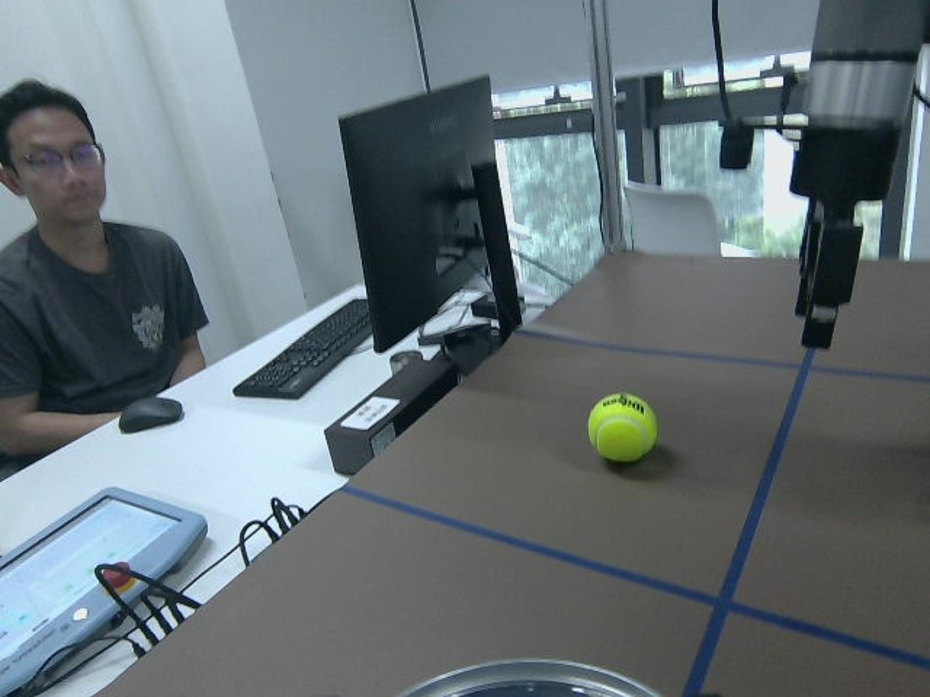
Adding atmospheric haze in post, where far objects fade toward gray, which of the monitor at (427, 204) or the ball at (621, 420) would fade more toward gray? the monitor
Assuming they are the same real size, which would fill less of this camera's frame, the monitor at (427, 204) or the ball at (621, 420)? the monitor
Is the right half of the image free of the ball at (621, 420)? no
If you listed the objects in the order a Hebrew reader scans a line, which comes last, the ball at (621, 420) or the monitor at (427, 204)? the monitor
